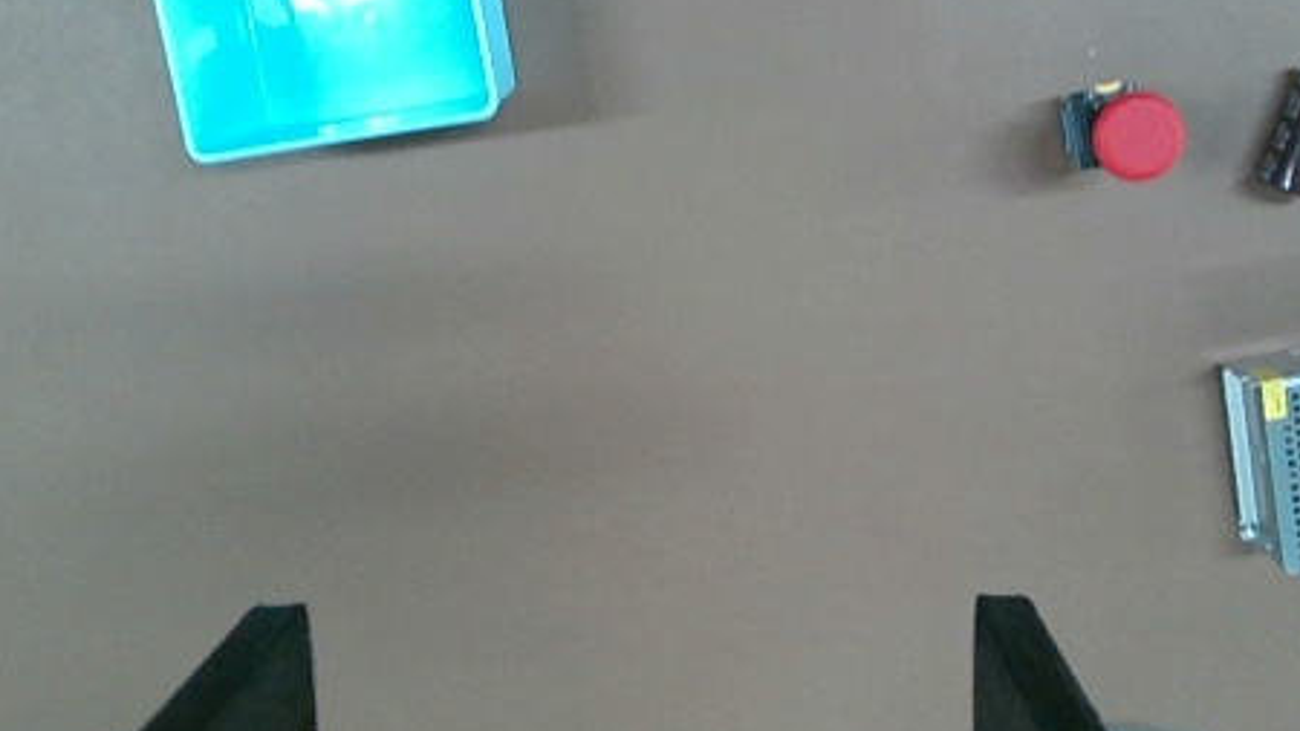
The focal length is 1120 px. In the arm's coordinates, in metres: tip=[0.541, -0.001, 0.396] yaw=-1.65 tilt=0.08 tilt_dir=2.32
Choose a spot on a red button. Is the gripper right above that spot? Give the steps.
Red button: pixel (1136, 125)
Spot straight below the gripper: (744, 206)
Error right in the image ≈ 0.171 m
Error up in the image ≈ 0.045 m
Image right, in the arm's axes = (cos(yaw), sin(yaw)) = (cos(-1.65), sin(-1.65)) = (-0.079, -0.997)
Image up, in the arm's axes = (-sin(yaw), cos(yaw)) = (0.997, -0.079)
Move = error right × image right + error up × image up = 0.171 × (-0.079, -0.997) + 0.045 × (0.997, -0.079) = (0.031, -0.174) m
Goal = tip + move = (0.541, -0.001) + (0.031, -0.174) = (0.572, -0.175) m
Distance to move = √(0.031² + (-0.174)²) = 0.177 m
Lined up (within 0.02 m)? 0.177 ≥ 0.02, so no
